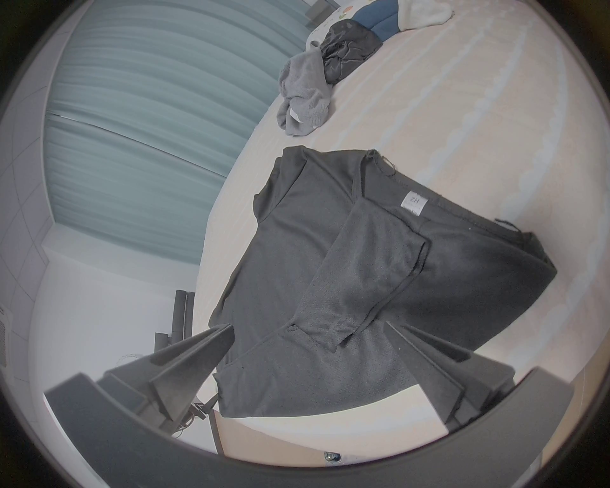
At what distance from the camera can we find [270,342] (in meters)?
0.22

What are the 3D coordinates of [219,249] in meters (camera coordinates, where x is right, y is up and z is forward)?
(-0.356, -0.020, 0.644)

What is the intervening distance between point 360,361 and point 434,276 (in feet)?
0.31

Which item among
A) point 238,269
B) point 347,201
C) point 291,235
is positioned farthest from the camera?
point 238,269

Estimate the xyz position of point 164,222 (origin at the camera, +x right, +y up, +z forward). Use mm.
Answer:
(-1759, 270, 1670)

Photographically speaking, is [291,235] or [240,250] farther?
[240,250]

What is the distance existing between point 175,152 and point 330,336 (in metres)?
1.86

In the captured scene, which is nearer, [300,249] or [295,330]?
[295,330]

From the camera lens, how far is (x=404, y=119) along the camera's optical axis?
5.87 inches

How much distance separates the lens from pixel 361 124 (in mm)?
203

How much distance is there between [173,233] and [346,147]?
241.9 centimetres

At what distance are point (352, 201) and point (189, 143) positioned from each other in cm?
170.7

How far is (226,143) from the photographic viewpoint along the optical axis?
126.6cm

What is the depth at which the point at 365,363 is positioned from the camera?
0.12 metres

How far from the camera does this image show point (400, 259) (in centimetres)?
12.6

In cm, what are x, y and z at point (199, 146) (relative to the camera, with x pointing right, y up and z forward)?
(-95.6, 89.5, 121.0)

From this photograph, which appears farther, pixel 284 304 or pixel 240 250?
pixel 240 250

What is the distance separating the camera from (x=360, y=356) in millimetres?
124

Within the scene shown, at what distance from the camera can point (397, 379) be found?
3.77 inches

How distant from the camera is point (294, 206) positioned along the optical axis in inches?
10.42

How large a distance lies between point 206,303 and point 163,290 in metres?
2.00

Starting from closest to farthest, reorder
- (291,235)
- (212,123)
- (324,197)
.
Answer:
(324,197)
(291,235)
(212,123)

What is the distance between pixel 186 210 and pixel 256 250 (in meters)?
1.89
